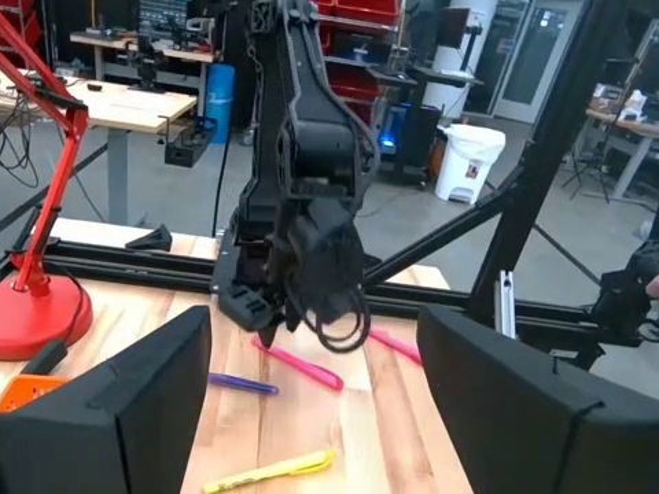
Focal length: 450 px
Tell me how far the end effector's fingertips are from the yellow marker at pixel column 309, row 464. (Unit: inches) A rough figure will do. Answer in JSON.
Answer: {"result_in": 15}
